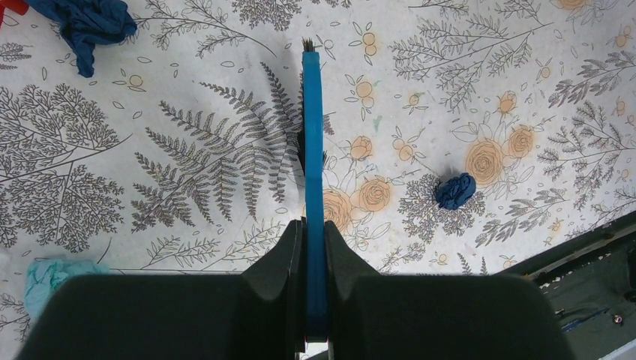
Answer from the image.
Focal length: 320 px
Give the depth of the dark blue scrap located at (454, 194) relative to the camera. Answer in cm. Roughly 26 centimetres.
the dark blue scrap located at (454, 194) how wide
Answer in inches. Around 1 inch, I'd say.
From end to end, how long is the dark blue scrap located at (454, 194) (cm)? I'd guess 3 centimetres.
